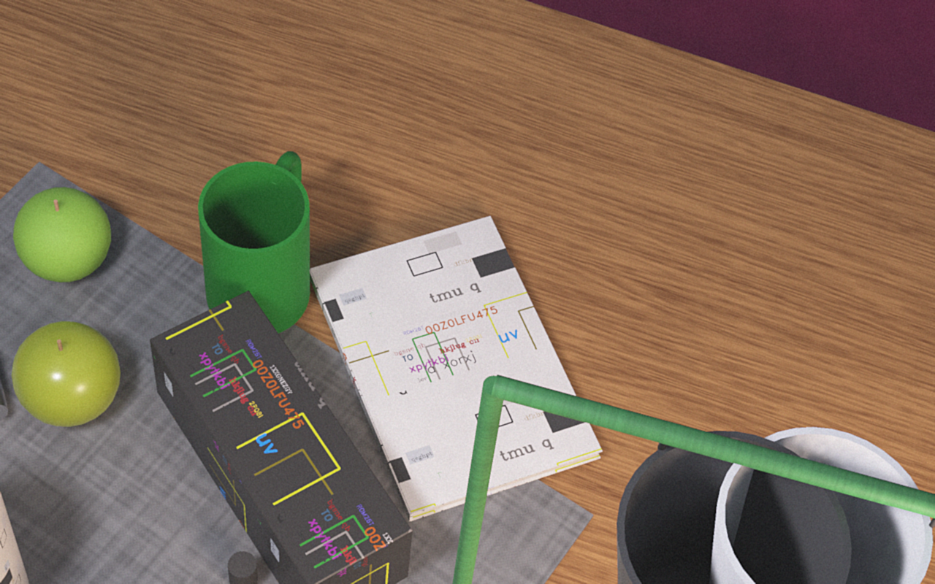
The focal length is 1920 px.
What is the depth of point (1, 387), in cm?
123.2
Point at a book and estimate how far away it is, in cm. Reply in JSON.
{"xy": [439, 358], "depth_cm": 127.3}
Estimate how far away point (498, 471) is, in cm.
123.2
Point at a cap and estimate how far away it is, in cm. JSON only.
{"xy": [242, 569], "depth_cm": 117.1}
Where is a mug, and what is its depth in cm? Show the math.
Location: (258, 222)
Endpoints: (249, 161), (263, 311)
Size in pixels = √((263 − 249)² + (311 − 161)²) = 151 px
Physical size ≈ 9.8 cm
Depth = focal length × physical size ÷ size in pixels = 1920 × 9.8 ÷ 151 = 124.6 cm
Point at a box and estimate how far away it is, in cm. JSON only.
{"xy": [278, 450], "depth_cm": 116.2}
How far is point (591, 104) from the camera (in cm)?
141.0
